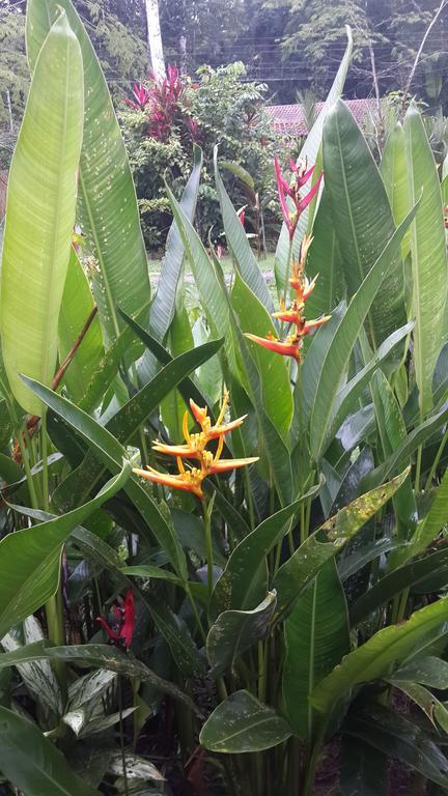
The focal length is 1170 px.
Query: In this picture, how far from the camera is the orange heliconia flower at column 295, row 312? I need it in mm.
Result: 2498 mm
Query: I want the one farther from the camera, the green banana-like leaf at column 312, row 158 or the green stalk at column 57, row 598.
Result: The green banana-like leaf
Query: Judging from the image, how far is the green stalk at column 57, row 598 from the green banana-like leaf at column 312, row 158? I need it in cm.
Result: 149.5 cm
